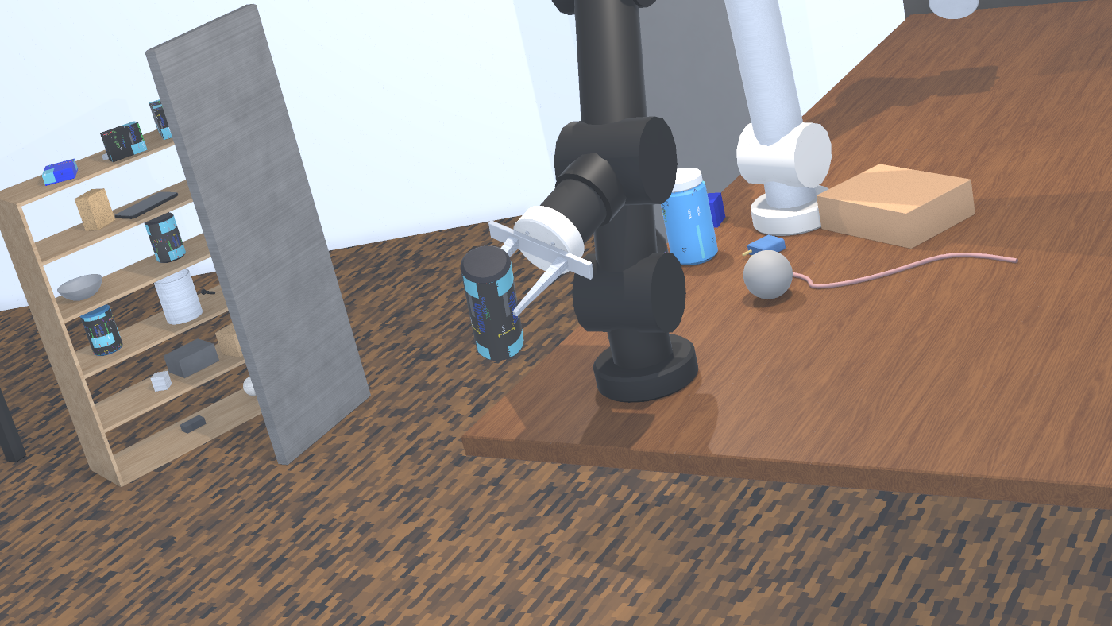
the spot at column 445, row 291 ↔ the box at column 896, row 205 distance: 2.53 m
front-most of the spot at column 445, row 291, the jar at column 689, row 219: the jar at column 689, row 219
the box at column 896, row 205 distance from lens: 2.24 m
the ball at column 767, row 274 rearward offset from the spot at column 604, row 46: 0.29 m
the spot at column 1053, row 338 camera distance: 1.89 m
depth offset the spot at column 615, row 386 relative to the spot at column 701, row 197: -0.34 m
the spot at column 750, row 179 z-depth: 2.39 m
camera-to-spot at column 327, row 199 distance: 5.14 m
